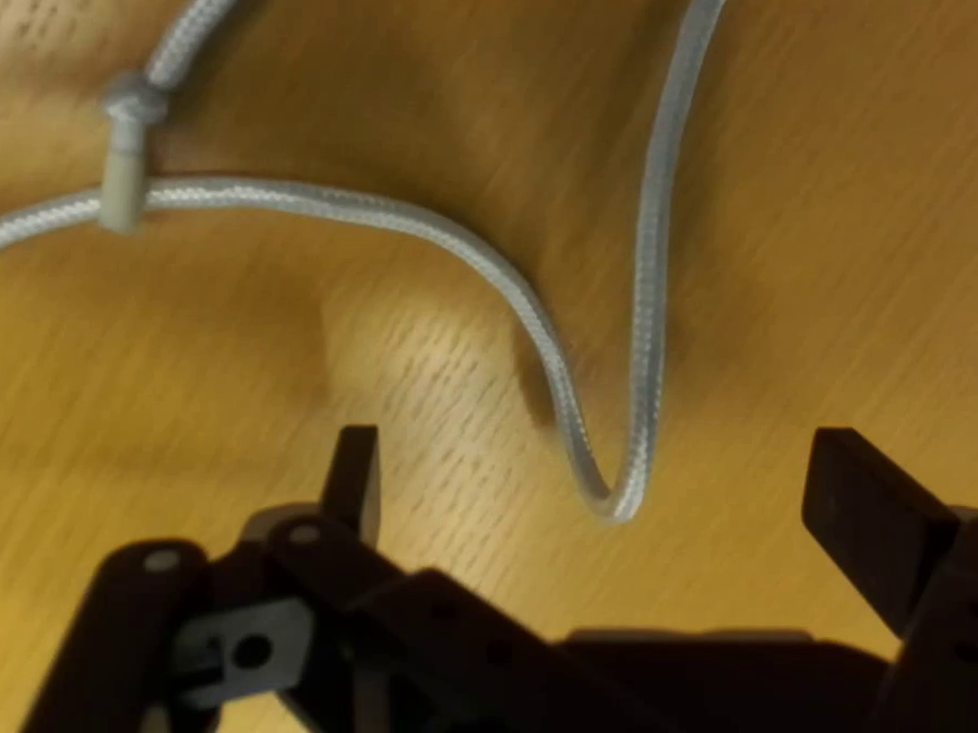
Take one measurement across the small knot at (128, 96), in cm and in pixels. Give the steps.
Physical size: about 1.2 cm
Endpoints: (105, 92), (167, 103)
Size in pixels = sqrt((167 - 105)^2 + (103 - 92)^2) = 63 px
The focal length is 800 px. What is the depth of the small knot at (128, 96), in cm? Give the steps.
Depth = focal length * physical size / size in pixels = 800 * 1.2 / 63 = 15.2 cm
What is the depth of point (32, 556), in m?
0.185
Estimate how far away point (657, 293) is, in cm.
18.9
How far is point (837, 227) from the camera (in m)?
0.199
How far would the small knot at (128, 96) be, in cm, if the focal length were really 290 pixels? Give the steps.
Depth = focal length * physical size / size in pixels = 290 * 1.2 / 63 = 5.5 cm
